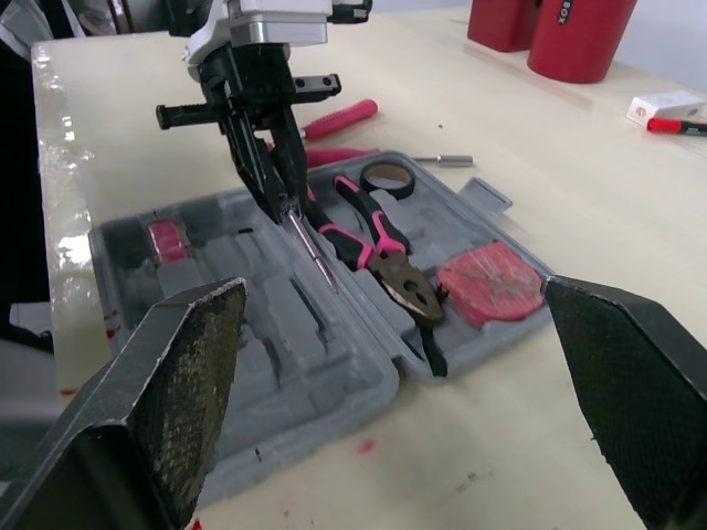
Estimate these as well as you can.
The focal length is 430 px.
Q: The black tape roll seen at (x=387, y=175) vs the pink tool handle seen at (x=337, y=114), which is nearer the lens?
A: The black tape roll is closer.
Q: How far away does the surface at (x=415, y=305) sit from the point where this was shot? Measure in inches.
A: Its depth is about 10 in.
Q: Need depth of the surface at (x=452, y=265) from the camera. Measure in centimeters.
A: 27 cm, roughly.
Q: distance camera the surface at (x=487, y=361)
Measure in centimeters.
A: 24 cm, roughly.
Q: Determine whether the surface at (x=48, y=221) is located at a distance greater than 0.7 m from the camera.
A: No.
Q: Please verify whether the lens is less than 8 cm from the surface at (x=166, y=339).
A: Yes.
